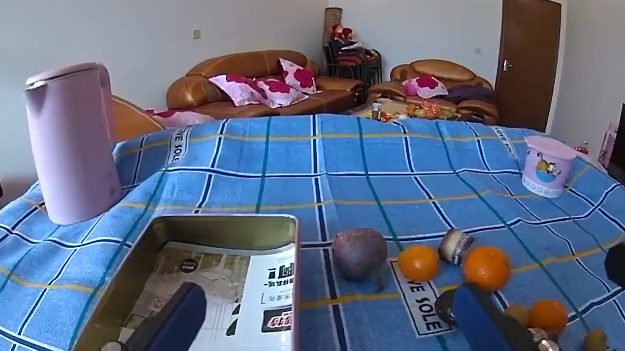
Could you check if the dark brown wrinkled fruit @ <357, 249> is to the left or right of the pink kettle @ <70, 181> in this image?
Right.

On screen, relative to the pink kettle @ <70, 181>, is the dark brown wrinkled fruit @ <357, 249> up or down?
Down.

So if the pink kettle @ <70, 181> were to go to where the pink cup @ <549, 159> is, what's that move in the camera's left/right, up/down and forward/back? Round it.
71 cm right, then 4 cm up, then 10 cm forward.

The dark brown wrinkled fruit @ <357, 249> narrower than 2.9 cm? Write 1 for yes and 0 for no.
0

